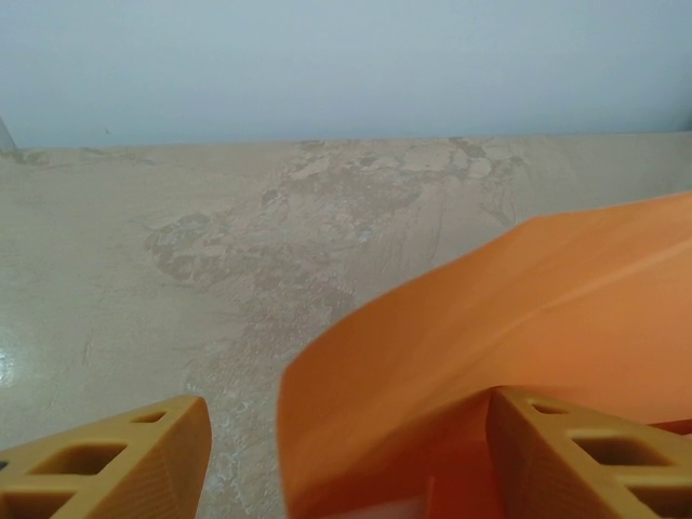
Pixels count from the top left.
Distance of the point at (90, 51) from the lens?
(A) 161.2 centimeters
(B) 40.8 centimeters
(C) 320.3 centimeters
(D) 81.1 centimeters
B
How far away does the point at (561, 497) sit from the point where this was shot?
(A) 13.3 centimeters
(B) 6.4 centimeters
B
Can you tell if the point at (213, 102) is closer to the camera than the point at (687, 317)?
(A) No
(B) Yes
A
